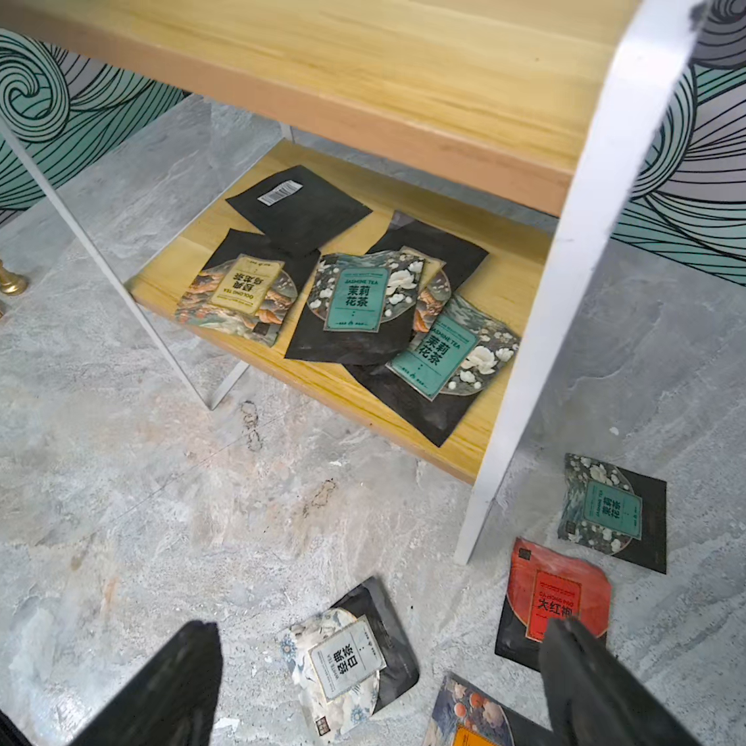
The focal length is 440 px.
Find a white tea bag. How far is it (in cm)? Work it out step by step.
Location: (345, 660)
Edges: (298, 692), (402, 628)
Apparent span = sqrt((402 - 298)^2 + (692 - 628)^2) = 122 px
True span ≈ 9.0 cm
Depth = focal length * true span / apparent span = 440 * 9.0 / 122 = 32.5 cm
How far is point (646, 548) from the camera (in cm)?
37.1
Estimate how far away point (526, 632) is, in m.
0.34
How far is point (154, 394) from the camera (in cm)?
46.5
